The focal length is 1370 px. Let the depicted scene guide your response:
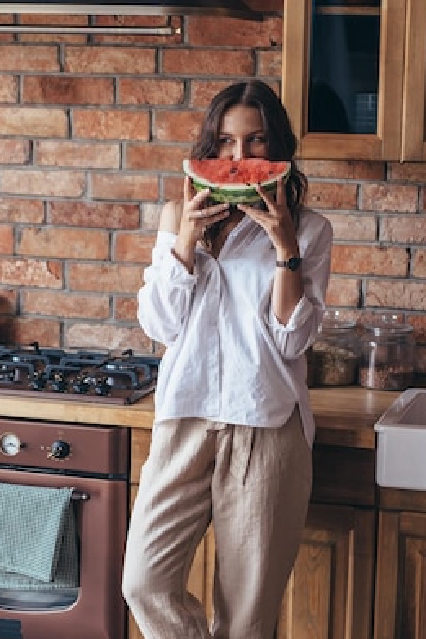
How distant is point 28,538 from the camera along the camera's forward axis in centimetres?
324

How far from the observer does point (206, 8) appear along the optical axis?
323 cm

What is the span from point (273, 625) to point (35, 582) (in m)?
0.62

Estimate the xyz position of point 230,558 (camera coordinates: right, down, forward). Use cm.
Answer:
(4, 52, 294)

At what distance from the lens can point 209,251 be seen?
3.00 meters

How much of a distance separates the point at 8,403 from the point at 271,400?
726mm

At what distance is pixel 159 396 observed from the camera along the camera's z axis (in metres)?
2.98

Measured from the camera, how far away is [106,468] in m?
3.21

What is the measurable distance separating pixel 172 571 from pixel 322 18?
134 cm

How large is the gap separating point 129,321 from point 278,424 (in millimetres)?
1041

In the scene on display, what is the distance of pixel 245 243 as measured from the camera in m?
2.98

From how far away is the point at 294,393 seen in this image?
9.57 feet

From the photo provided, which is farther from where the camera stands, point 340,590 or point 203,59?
point 203,59

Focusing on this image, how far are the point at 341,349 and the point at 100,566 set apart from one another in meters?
0.83

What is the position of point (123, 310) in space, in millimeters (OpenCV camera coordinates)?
(-250, -25, 3838)

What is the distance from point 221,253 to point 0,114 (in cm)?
118

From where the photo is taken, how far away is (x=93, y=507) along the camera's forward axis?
3.22 metres

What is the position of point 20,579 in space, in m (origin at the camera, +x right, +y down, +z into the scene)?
(-0.46, 0.63, 3.28)

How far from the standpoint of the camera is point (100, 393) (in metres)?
3.27

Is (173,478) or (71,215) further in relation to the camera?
(71,215)

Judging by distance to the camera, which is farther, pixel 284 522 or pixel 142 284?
pixel 142 284
